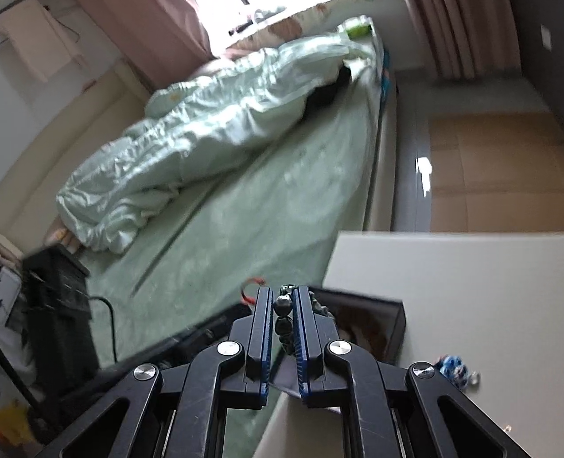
Question: I want to know how far the spot at 269,428 is from the white table seen at 497,298. Tell me briefly.
Answer: They're about 290 mm apart.

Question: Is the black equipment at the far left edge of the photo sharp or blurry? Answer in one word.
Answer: Blurry

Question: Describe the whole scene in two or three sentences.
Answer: A black robot gripper reaches over a dark open box at the edge of a white table, with dark round beads between its jaws. Behind it is a bed with a pale green cover and a rumpled shiny green quilt. Curtains hang at the back of the room, and another black mechanical part is at the left.

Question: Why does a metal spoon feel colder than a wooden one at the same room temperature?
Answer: Metal conducts heat away from your hand faster than wood does.

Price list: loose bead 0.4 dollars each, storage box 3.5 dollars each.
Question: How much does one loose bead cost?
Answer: 0.4 dollars

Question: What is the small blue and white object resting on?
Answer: The white table

